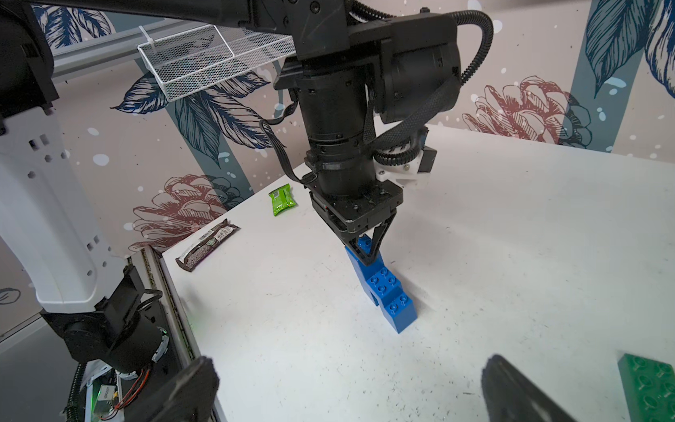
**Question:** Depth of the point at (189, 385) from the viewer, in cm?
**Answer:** 8.3

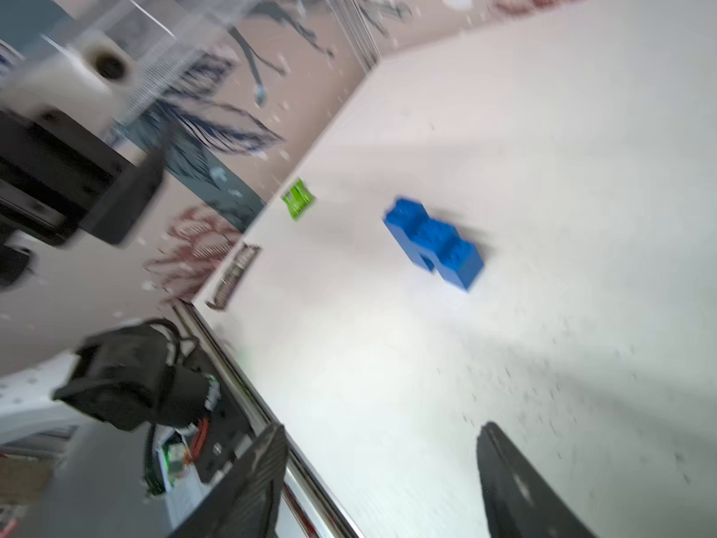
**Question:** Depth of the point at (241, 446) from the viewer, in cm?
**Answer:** 36.0

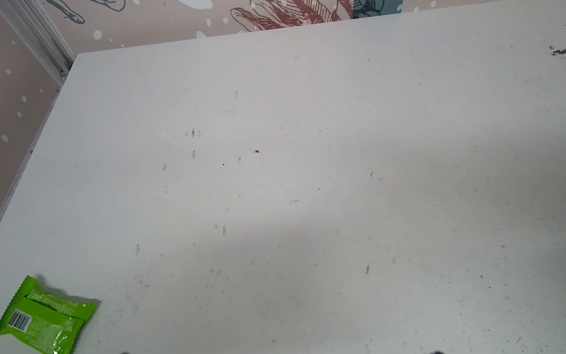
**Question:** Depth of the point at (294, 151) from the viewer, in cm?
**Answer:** 37.9

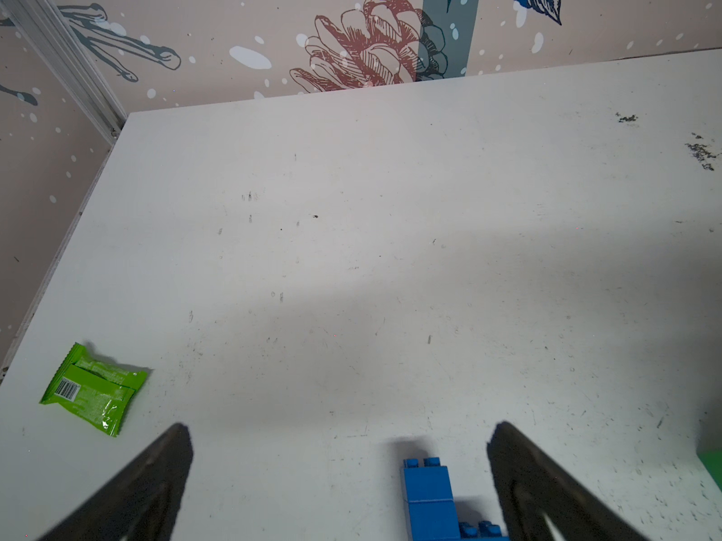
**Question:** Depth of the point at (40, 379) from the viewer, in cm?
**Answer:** 28.2

